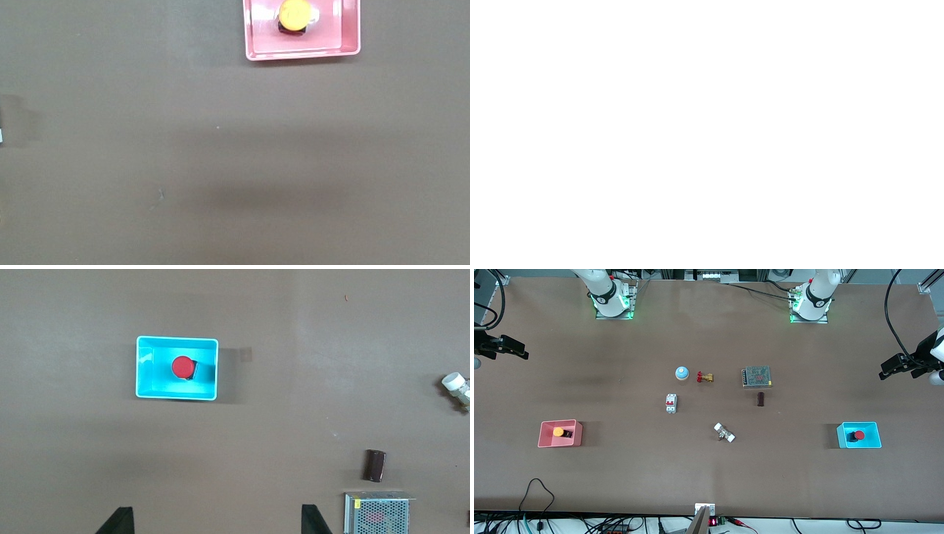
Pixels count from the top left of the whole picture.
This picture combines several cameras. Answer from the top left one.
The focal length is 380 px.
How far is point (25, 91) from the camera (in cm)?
55.7
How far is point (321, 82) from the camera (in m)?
0.552
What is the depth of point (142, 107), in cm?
56.2
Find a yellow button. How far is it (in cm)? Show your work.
Position in the image: (294, 13)
Endpoints: (278, 14), (312, 14)
Size in pixels = 312 − 278 = 34 px
Physical size ≈ 4.0 cm
Distance from the camera = focal length × physical size / size in pixels = 380 × 4.0 / 34 = 44.7 cm
